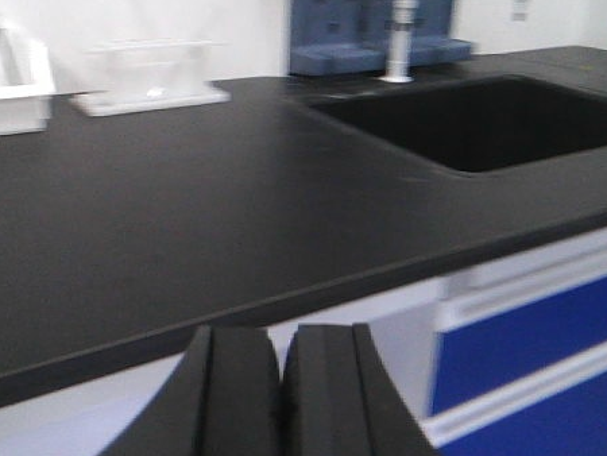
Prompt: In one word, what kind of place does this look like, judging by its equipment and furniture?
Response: Laboratory

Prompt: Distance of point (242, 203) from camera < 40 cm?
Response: No

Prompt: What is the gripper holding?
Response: Nothing

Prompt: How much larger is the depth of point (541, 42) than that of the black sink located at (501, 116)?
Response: 30 cm

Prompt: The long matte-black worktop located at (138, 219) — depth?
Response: 61 cm

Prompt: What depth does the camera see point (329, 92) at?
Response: 112 cm

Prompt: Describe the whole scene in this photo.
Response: A long black worktop with a black sink set into it runs across the view, above white and blue fronts. White and clear items stand at the back left, and a blue object and a white upright fitting are behind the sink. Dark gripper fingers show at the bottom edge, and the picture is slightly blurry.

